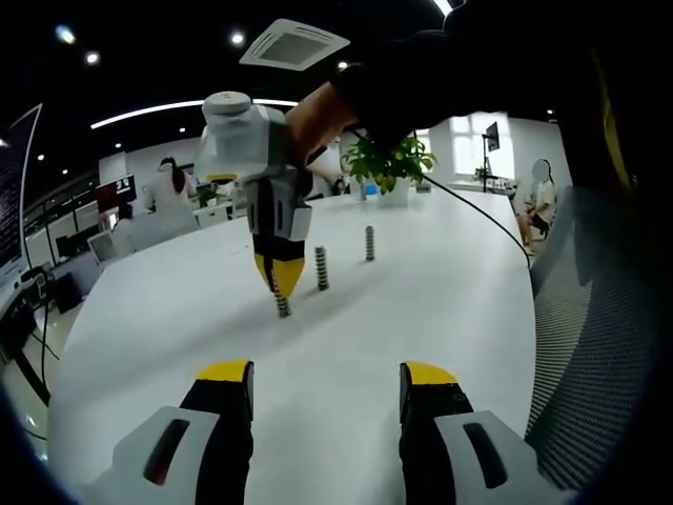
The spring near (282,305) and the surface at (302,229): which is further from the camera?

The spring near (282,305), I'd say.

How far does the camera sit from the surface at (165,230)? A rough figure will do.

It's 104 cm away.

Along the camera's viewing axis, how much farther is the surface at (159,362) than the surface at (263,424)? A rough figure will do.

About 5 cm further away.

So is the surface at (481,297) further from the camera than 30 cm, would you say?

no

